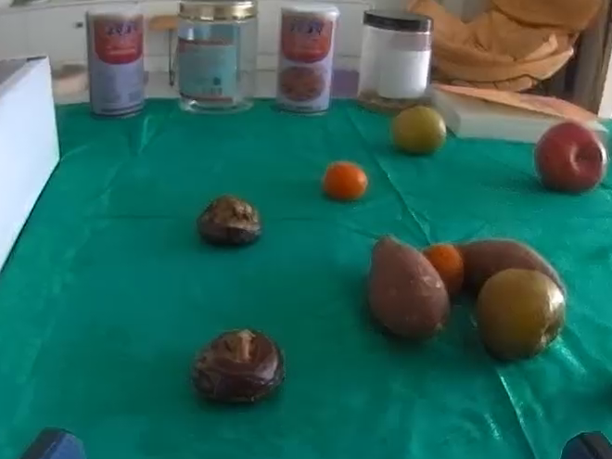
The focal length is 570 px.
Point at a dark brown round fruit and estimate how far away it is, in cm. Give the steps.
Pixel: (241, 366)
Edges: (192, 366), (283, 366)
Apparent size = 283 - 192 = 91 px
Actual size: about 4.2 cm
Depth = focal length * actual size / apparent size = 570 * 4.2 / 91 = 26.3 cm
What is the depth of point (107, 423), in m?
0.241
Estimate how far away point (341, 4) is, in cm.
271.4
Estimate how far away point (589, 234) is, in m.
0.438
